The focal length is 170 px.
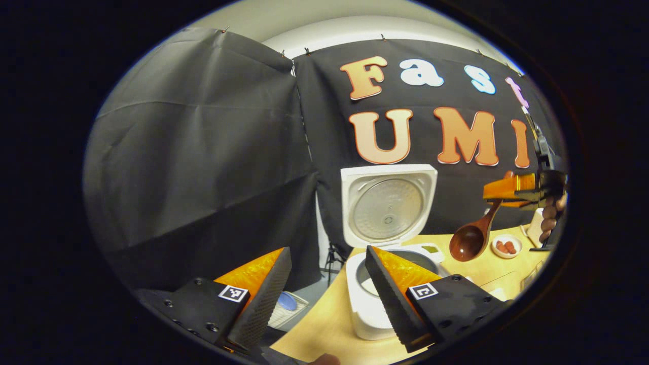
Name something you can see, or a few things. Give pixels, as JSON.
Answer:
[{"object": "white rice cooker", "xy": [366, 308]}, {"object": "wooden table", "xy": [325, 330]}, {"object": "dark wooden spoon", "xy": [471, 242]}]

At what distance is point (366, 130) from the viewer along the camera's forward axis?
80.3 cm

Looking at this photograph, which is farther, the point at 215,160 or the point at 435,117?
the point at 435,117

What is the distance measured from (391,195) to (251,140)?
54.5 centimetres

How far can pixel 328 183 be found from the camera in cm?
102.9

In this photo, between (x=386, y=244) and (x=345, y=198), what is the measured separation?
20.3cm

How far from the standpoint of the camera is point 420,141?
2.135ft

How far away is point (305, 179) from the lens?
95.2 cm

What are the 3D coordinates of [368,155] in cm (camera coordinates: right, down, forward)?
(23.8, -17.6, 83.7)

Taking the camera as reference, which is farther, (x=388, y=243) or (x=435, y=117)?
(x=435, y=117)

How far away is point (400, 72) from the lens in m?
0.59

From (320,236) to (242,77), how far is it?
1251 millimetres

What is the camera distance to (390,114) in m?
0.70

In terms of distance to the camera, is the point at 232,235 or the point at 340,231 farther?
the point at 340,231

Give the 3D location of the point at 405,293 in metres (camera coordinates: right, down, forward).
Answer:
(0.046, 0.070, 0.062)

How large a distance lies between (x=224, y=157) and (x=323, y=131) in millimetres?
646

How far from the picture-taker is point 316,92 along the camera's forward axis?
89.8cm

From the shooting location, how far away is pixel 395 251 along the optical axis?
1.239 feet
